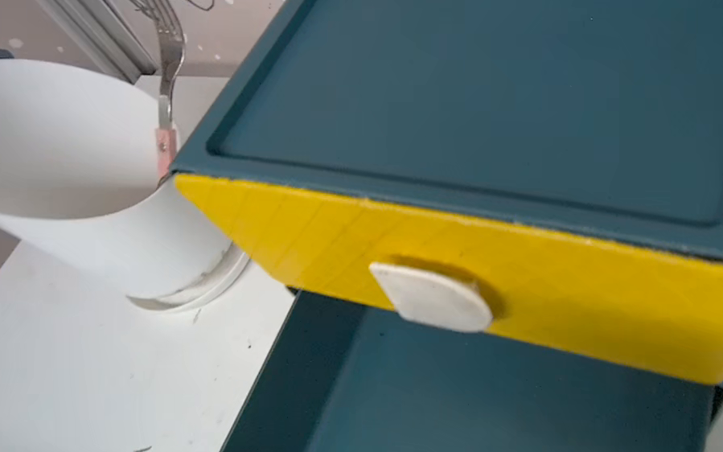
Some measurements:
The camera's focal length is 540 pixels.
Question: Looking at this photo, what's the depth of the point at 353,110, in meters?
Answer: 0.185 metres from the camera.

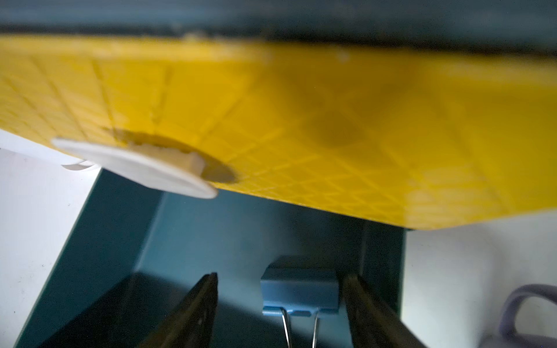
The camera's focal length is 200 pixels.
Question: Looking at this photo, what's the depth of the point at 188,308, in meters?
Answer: 0.070 metres from the camera.

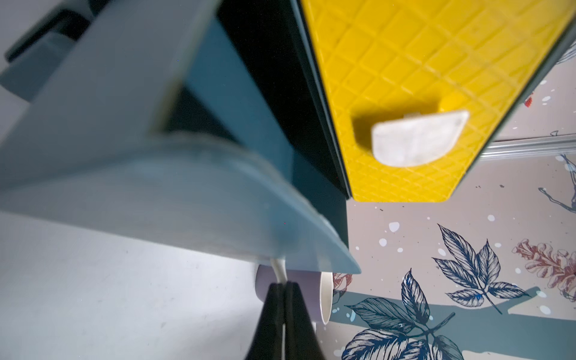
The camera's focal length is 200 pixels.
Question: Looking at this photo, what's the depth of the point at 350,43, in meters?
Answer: 0.070 metres from the camera.

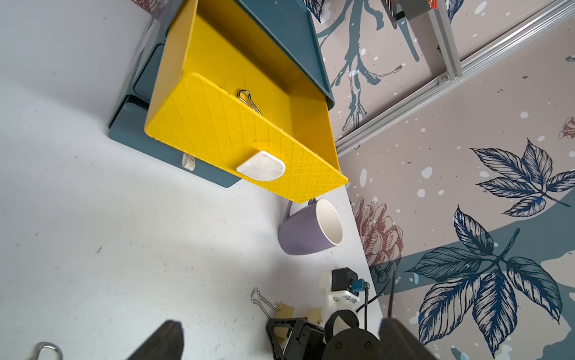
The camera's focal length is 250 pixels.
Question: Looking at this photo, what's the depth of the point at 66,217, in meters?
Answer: 0.245 metres from the camera.

